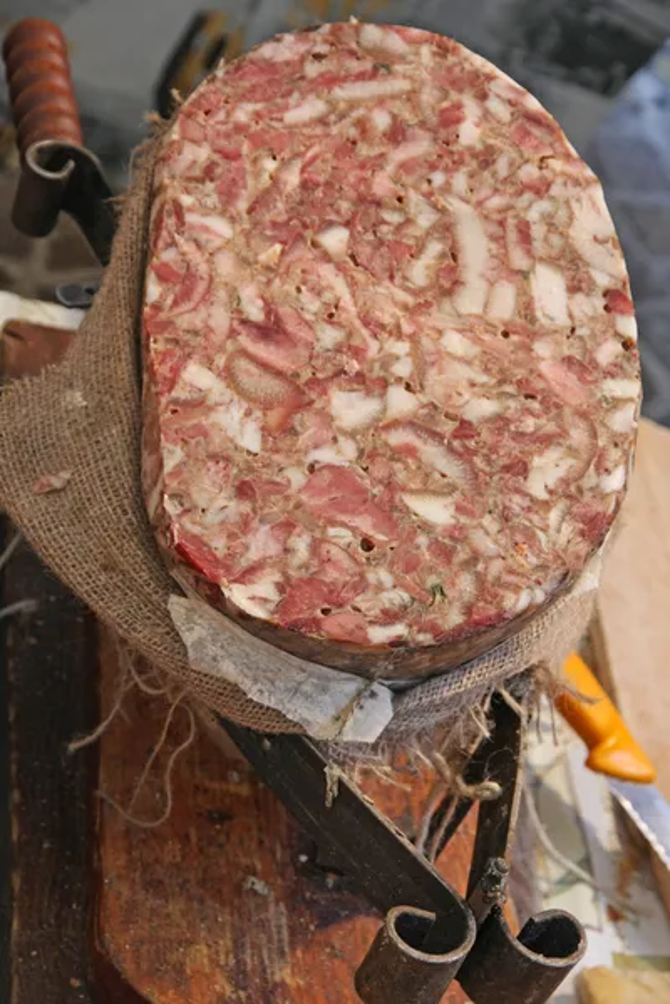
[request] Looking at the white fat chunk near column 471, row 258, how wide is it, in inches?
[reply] 0.4in
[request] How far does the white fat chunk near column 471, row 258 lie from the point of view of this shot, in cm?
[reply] 87.1cm
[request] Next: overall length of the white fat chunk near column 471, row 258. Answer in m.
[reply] 0.047m
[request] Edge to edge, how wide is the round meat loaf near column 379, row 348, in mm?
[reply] 199mm
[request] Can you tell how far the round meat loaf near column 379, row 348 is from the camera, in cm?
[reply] 84.3cm
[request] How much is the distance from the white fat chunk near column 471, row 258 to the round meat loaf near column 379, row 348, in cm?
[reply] 6.3cm
